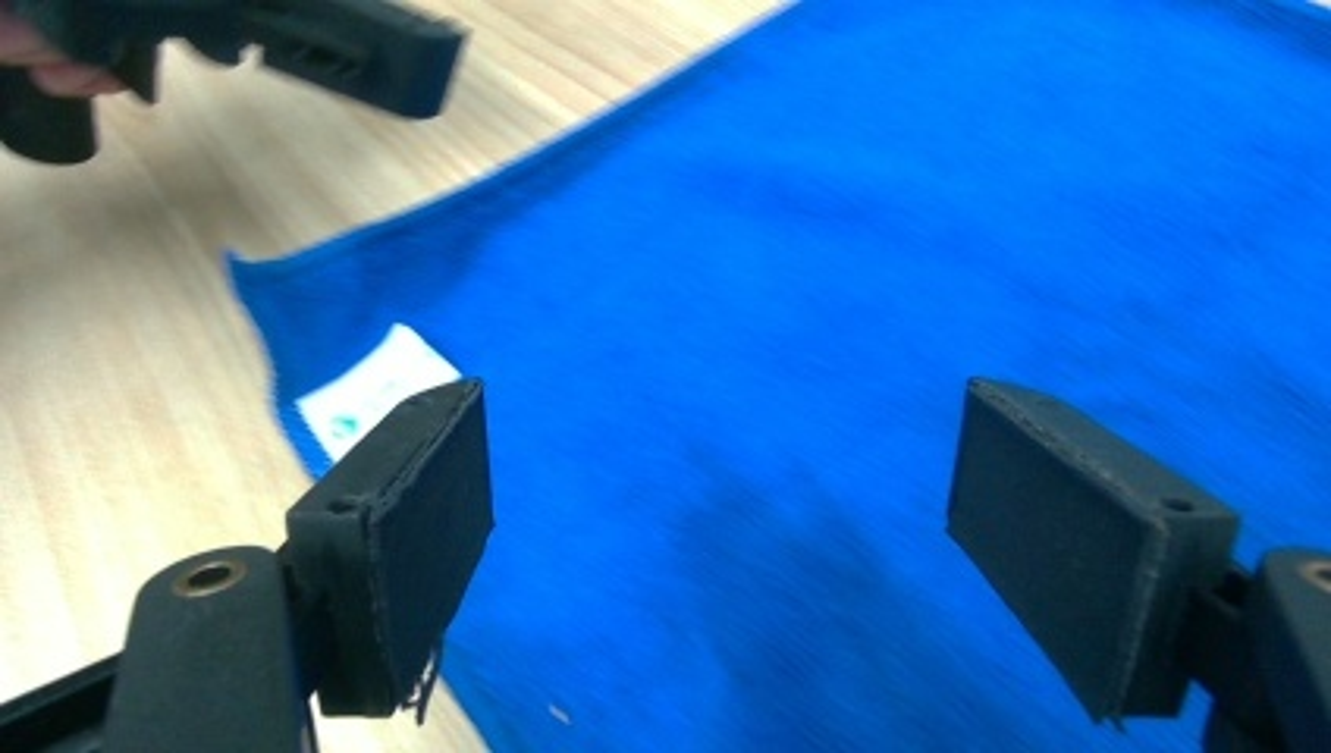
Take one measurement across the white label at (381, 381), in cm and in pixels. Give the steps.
True size ≈ 3.5 cm
Edges: (310, 430), (429, 349)
Size in pixels = √((429 - 310)² + (430 - 349)²) = 144 px
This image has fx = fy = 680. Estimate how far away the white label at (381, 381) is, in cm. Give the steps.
Depth = focal length · true size / size in pixels = 680 · 3.5 / 144 = 16.5 cm
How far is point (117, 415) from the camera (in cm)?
18.5
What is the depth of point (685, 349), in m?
0.17
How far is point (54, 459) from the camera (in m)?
0.18
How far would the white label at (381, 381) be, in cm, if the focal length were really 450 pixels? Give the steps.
Depth = focal length · true size / size in pixels = 450 · 3.5 / 144 = 10.9 cm
